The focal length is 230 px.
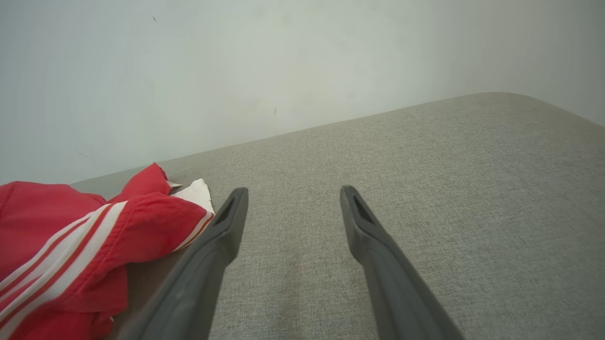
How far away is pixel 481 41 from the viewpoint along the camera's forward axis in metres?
0.433

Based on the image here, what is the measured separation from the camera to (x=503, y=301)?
0.129m

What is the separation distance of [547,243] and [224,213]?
20.4 cm

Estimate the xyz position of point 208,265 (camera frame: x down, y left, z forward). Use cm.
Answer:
(2.9, 2.9, 7.0)

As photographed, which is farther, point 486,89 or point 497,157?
point 486,89

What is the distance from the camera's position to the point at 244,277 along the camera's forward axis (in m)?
0.178

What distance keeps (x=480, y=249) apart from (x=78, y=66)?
73.8 cm

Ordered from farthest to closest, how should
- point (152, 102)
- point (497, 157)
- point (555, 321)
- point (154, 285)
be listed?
point (152, 102) > point (497, 157) > point (154, 285) > point (555, 321)

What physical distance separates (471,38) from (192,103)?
586 millimetres

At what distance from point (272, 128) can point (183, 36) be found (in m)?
0.252

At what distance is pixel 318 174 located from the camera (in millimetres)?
258

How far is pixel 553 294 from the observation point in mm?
124

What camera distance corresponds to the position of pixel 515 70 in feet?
1.493

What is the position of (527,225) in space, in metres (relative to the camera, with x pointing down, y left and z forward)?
(0.040, -0.161, 0.160)

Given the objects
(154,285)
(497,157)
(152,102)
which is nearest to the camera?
(154,285)

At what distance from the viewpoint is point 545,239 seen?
149 mm

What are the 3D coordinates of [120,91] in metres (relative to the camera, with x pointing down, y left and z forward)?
(-0.174, 0.405, 0.498)

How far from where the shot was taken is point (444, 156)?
0.241 m

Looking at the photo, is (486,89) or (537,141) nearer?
(537,141)

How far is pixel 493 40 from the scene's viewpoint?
1.409 feet

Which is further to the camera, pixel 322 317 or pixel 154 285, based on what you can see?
pixel 154 285

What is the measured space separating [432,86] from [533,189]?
0.365 meters
